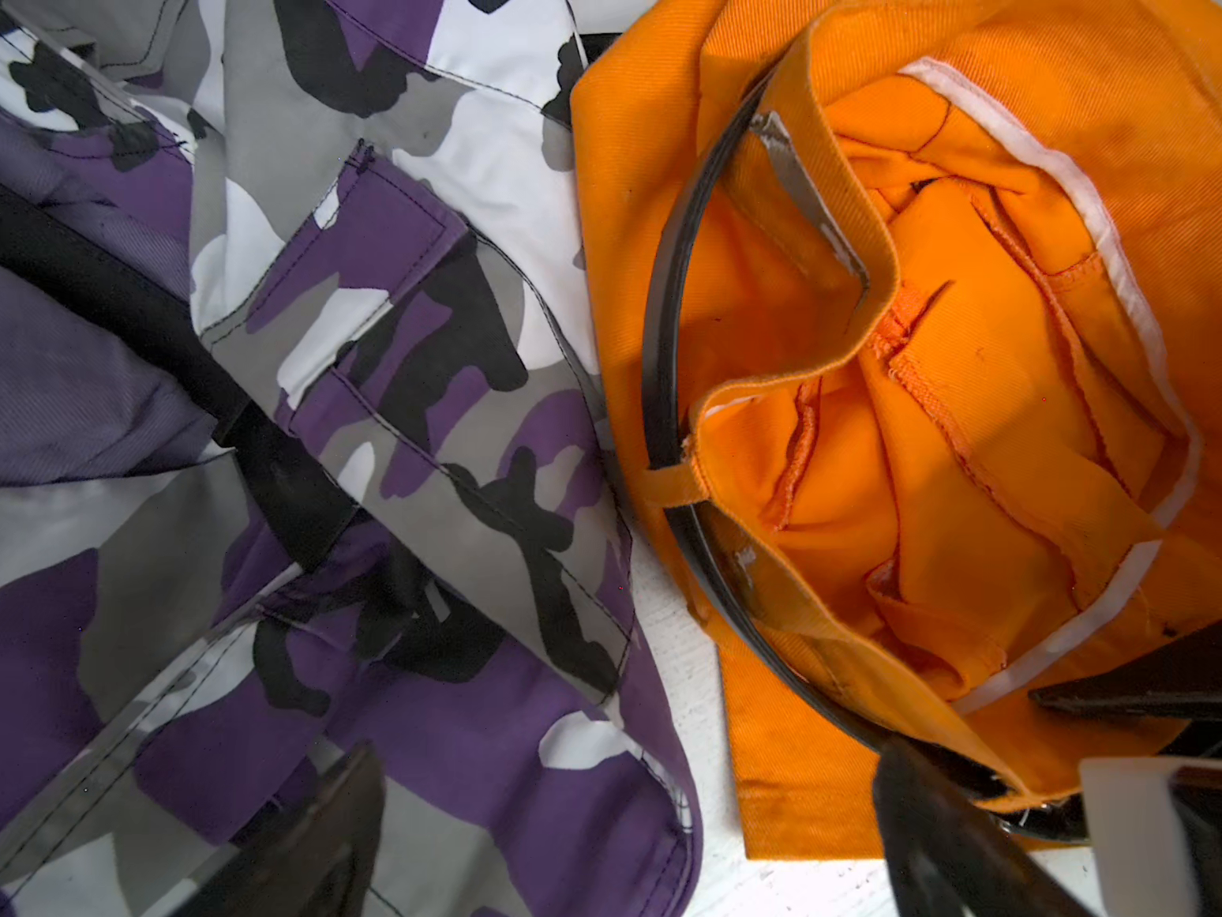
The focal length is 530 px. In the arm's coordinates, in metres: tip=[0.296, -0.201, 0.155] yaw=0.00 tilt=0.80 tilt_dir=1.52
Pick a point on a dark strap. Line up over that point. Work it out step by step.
Dark strap: pixel (26, 234)
Spot straight below the gripper: (614, 723)
Gap right in the picture ≈ -0.241 m
Gap up in the picture ≈ 0.170 m
Picture right, in the arm's axes = (cos(yaw), sin(yaw)) = (cos(0.00), sin(0.00)) = (1.000, 0.000)
Picture up, in the arm's axes = (-sin(yaw), cos(yaw)) = (0.000, 1.000)
Move = gap right × picture right + gap up × picture up = -0.241 × (1.000, 0.000) + 0.170 × (0.000, 1.000) = (-0.241, 0.170) m
New position = tip + move = (0.296, -0.201) + (-0.241, 0.170) = (0.055, -0.031) m
Length of the move = √((-0.241)² + 0.170²) = 0.295 m
Lined up before moving (within 0.02 m)? 0.295 ≥ 0.02, so no
